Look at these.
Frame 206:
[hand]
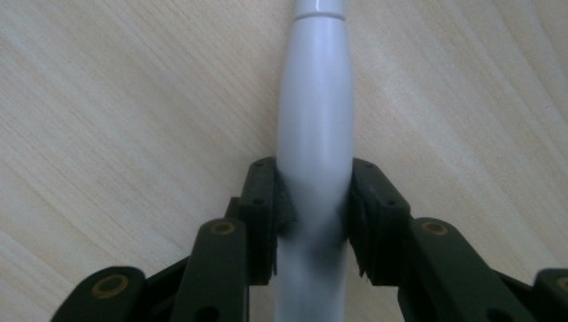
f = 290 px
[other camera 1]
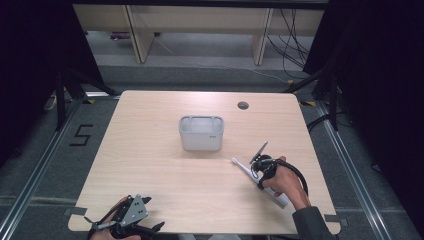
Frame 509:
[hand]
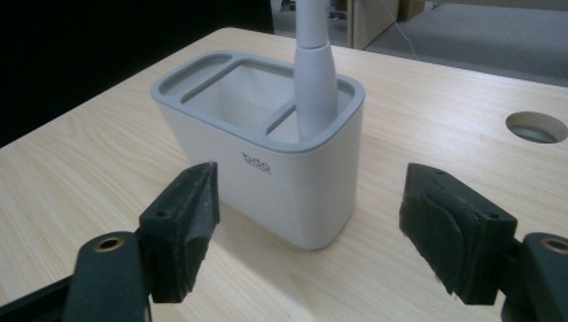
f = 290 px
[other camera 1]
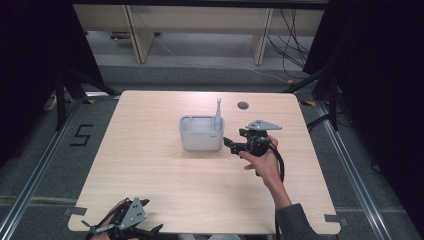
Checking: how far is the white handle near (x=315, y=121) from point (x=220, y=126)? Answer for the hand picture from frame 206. 4.4 cm
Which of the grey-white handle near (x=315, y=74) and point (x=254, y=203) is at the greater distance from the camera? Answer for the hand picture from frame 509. point (x=254, y=203)
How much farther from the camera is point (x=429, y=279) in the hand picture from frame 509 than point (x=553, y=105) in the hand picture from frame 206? 8.8 cm
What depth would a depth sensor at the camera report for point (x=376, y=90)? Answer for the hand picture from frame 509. 36.4 cm
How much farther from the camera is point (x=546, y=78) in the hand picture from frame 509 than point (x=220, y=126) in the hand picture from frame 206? 111.2 cm
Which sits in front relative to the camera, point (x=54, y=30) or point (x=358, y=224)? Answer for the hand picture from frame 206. point (x=358, y=224)
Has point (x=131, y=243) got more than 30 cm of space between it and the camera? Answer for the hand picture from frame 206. no
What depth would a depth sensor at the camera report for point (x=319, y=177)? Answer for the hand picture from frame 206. 8.4 cm
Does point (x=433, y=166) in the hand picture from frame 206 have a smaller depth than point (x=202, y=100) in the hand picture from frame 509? yes
